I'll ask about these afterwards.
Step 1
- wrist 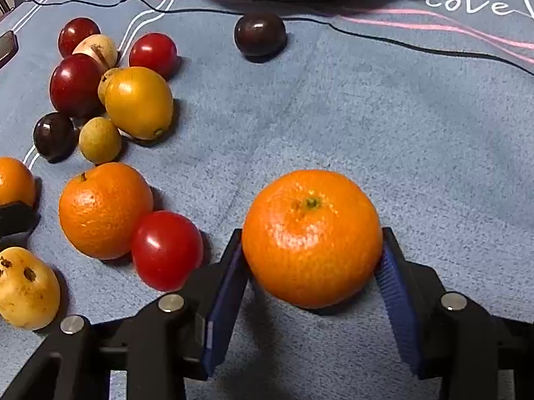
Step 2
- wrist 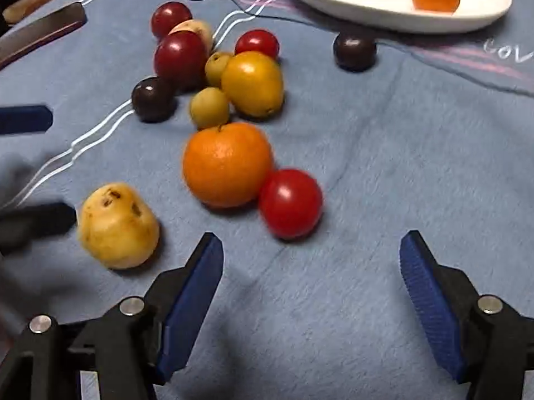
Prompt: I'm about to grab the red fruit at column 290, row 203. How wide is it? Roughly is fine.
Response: About 3 cm.

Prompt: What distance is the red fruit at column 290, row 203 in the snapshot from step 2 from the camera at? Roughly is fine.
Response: About 14 cm.

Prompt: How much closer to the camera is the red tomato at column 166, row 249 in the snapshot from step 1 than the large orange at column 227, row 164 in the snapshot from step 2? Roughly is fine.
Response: 3 cm.

